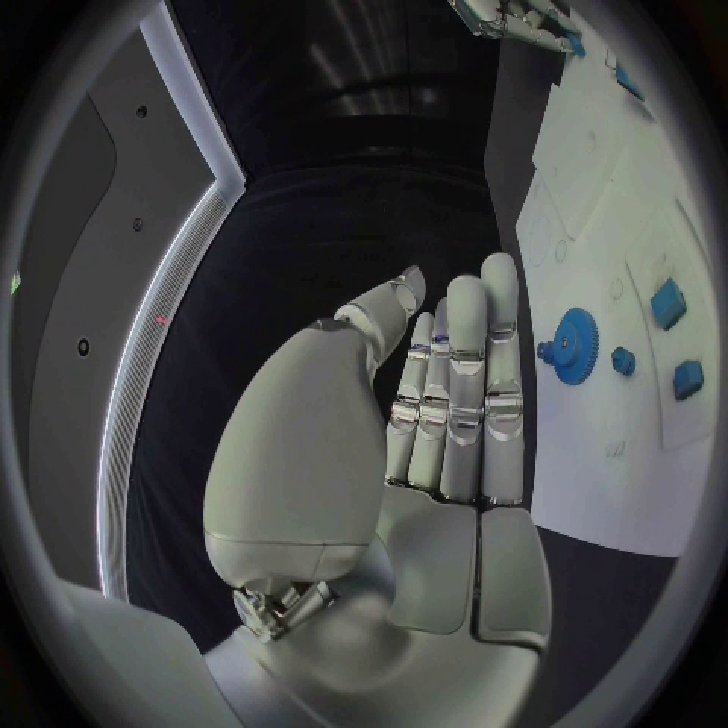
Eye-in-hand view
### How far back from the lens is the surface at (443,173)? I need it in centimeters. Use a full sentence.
From the viewpoint of this photo, the surface at (443,173) is 90.3cm away.

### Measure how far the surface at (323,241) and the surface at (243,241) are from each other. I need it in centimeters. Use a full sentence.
The estimated distance from the surface at (243,241) to the surface at (323,241) is 64.4cm.

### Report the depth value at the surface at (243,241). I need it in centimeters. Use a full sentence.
The estimated depth of the surface at (243,241) from the camera is 109.5cm.

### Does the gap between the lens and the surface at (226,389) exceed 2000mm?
no

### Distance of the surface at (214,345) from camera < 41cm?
no

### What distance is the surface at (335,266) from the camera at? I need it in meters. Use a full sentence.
The distance between the lens and the surface at (335,266) is 0.828m.

